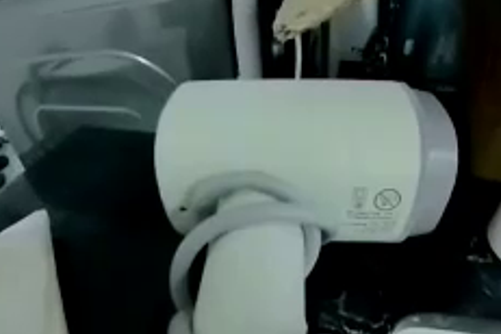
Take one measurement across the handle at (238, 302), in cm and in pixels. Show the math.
Actual size ≈ 3.1 cm
Edge pixels: (196, 302), (304, 302)
Size in the image = 304 - 196 = 108 px
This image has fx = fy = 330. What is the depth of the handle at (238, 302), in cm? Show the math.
Depth = focal length · actual size / size in the image = 330 · 3.1 / 108 = 9.5 cm
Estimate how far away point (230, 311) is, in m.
0.09
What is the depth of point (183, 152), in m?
0.11
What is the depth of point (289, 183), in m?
0.11
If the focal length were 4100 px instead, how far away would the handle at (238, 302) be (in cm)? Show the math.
Depth = focal length · actual size / size in the image = 4100 · 3.1 / 108 = 117.7 cm
